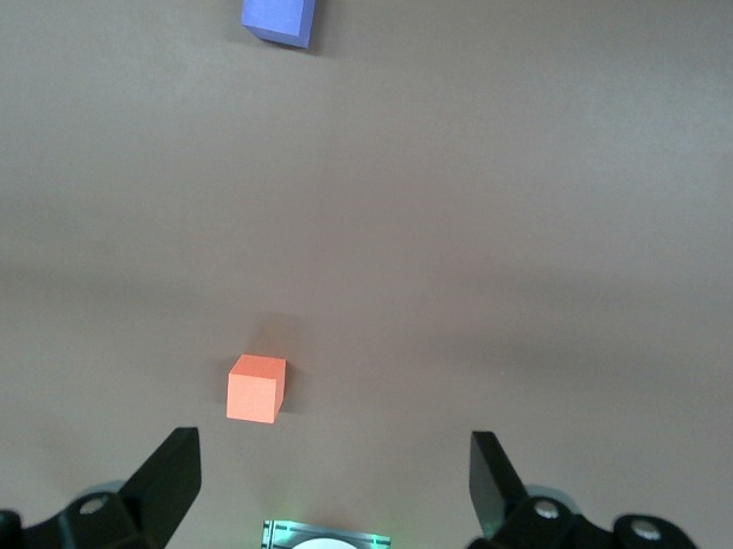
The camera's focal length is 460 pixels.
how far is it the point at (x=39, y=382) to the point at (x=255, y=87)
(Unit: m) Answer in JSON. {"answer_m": 0.510}
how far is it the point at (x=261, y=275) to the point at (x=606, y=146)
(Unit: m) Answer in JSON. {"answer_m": 0.452}
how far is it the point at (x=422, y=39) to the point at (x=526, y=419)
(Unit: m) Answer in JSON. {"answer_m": 0.509}
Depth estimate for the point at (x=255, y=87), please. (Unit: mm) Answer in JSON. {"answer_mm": 534}
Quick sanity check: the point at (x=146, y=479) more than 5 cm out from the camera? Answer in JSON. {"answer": true}
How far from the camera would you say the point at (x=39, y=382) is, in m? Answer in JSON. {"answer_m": 0.644}
